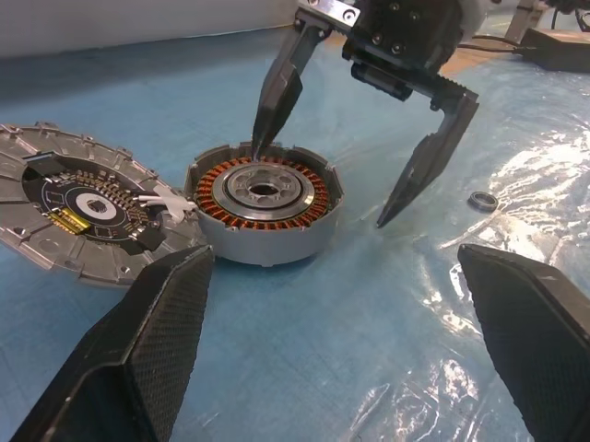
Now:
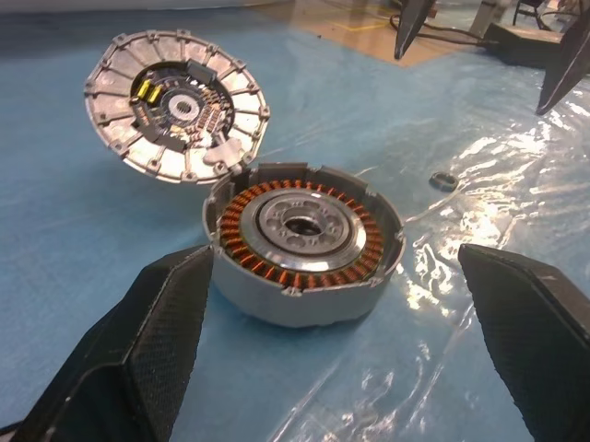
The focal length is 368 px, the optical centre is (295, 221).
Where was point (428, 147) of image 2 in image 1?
[464, 165]
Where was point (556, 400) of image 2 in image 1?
on the gripper
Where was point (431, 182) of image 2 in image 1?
[470, 203]
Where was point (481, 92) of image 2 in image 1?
[519, 102]
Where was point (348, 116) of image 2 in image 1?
[380, 135]
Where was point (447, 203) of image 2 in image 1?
[487, 224]
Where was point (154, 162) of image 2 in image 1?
moved
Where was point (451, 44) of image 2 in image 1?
[485, 52]
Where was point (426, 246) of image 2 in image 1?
hidden
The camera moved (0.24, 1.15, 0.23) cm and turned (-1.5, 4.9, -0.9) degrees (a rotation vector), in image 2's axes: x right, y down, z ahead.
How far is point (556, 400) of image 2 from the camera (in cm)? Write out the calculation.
In image 1: it moves with the camera, so can't triangulate
Depth ≈ 6.5 cm
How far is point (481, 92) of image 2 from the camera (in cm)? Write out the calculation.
In image 1: (519, 102)
Lens distortion: small
Corrected for the turn = (519, 102) rotated by (1.5, -4.9, 0.9) degrees = (481, 100)
Disparity in y = 100 - 92 = 8 px, too small to triangulate
Depth ≈ 52.2 cm
